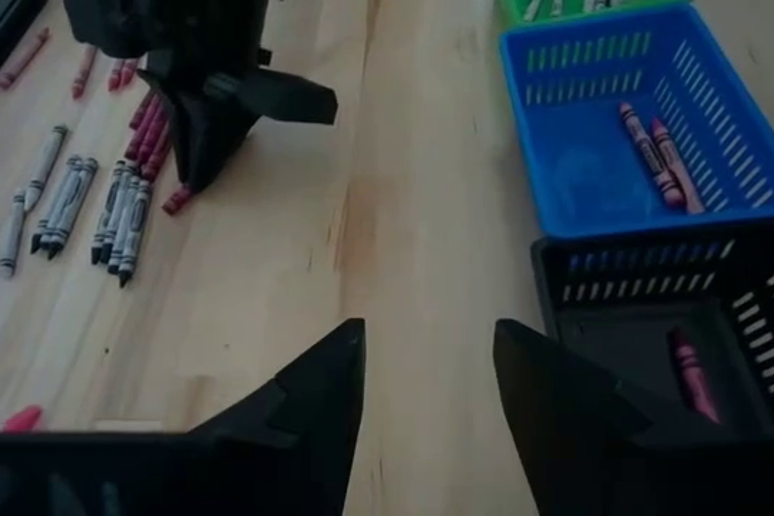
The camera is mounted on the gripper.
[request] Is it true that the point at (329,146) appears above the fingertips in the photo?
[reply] Yes.
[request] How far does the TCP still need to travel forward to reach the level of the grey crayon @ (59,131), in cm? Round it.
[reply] It's 31 centimeters.
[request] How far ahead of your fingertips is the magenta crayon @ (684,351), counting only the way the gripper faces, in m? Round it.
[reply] Approx. 0.10 meters.
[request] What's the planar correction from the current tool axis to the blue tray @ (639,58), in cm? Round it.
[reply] It's 14 centimeters right and 8 centimeters up in the gripper's frame.
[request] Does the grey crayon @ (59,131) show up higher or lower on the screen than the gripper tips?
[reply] In the photo, the grey crayon @ (59,131) appears higher than the gripper tips.
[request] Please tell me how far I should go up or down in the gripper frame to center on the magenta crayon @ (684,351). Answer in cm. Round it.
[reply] The gripper should go 6 centimeters down.
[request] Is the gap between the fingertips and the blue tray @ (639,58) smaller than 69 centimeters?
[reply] Yes
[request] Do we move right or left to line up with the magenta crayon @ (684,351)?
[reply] Right, no doubt.
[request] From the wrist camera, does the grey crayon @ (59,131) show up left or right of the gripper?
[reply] That's left.
